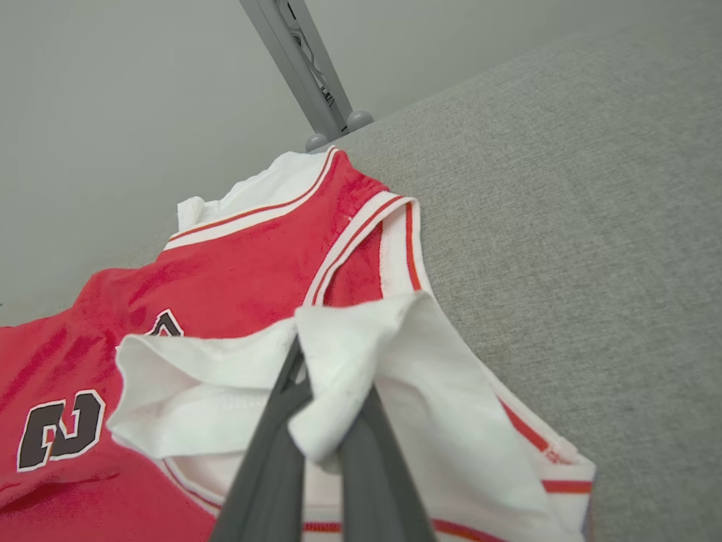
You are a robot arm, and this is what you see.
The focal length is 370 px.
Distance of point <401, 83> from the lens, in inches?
roughly 21.9 in
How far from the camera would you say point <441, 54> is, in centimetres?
roughly 53.0 cm
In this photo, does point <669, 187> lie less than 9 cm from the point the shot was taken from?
no
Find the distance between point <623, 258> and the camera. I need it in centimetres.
roughly 15.3 cm
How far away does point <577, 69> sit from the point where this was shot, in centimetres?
roughly 24.8 cm
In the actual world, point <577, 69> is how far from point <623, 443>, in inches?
roughly 8.9 in
